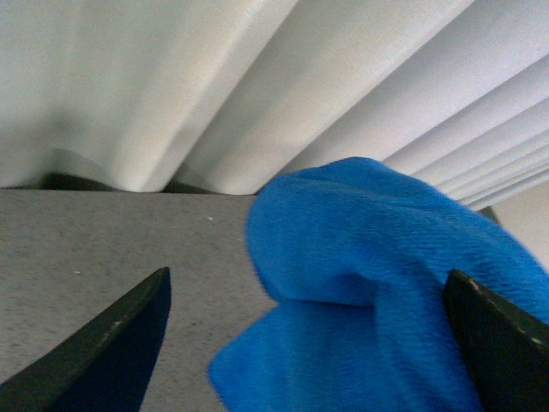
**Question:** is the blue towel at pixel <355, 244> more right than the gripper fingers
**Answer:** Yes

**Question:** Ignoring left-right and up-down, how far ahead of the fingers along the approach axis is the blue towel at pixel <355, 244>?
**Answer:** Approx. 1.5 cm

